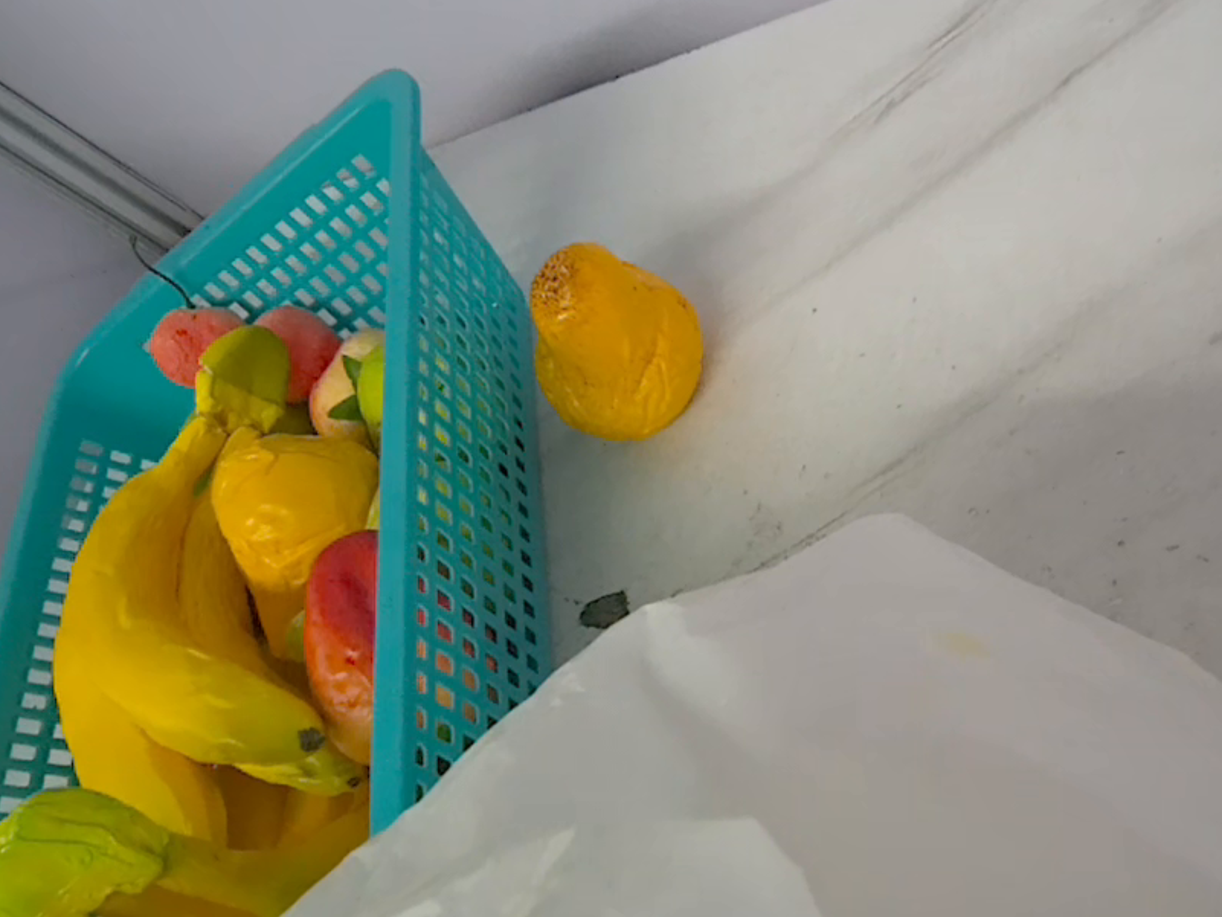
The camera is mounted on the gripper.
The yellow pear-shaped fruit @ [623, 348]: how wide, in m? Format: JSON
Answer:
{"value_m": 0.067}
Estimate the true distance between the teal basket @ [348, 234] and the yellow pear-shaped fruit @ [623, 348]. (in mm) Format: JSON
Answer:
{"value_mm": 189}
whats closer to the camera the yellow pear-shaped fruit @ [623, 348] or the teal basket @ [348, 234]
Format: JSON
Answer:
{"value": "yellow pear-shaped fruit"}
